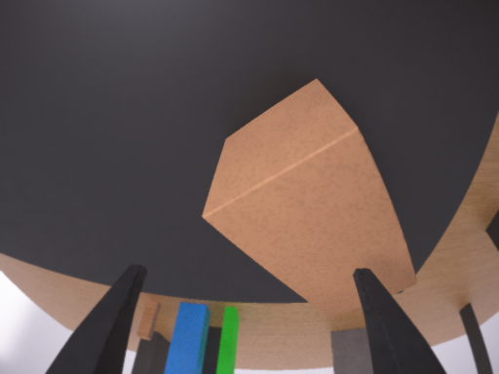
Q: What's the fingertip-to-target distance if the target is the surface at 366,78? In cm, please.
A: 14.5 centimetres
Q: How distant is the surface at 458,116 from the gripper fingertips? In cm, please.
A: 20.7 centimetres
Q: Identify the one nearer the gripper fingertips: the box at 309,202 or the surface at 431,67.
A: The box
